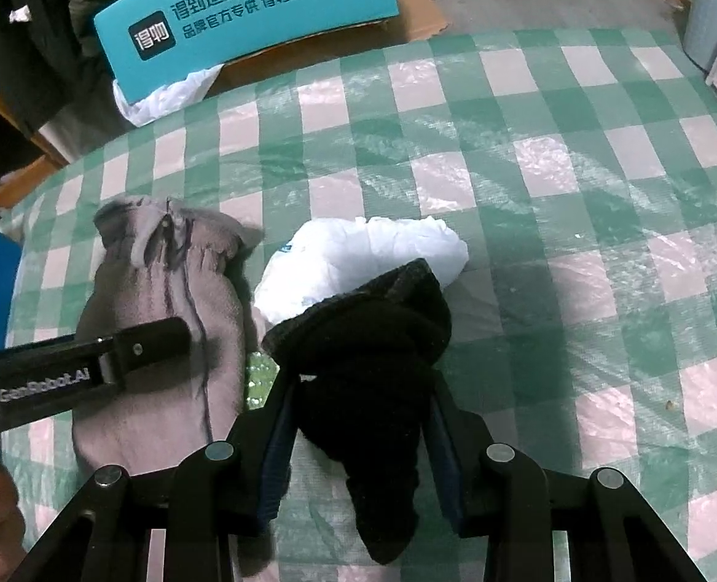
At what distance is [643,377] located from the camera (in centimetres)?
13.8

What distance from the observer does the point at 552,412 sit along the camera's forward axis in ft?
0.49

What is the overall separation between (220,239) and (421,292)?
4.64 inches

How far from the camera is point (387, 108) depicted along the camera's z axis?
20.9 cm

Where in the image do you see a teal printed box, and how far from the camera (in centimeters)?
(246, 31), 32.9 centimeters

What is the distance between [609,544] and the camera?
0.04 meters

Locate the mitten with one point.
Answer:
(152, 283)

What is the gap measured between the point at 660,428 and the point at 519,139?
6.68 inches

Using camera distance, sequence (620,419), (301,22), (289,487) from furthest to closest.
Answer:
(301,22), (289,487), (620,419)

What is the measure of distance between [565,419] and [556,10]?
1103 mm

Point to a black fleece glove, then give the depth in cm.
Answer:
(368, 355), 9.9 cm

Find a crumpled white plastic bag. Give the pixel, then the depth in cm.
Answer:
(363,252), 15.5 cm

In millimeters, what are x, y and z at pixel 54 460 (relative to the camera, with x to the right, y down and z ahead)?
(-219, 123, 187)

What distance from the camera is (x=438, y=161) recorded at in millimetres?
197

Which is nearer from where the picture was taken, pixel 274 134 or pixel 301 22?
pixel 274 134

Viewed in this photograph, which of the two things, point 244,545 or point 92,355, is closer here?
point 92,355

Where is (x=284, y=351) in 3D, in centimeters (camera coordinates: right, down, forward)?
(-2.1, 1.7, 10.4)

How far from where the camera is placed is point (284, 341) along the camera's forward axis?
0.343ft

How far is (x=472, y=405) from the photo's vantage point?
6.31 inches

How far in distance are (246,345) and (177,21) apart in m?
0.37

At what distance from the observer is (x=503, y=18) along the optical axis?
74.1 cm
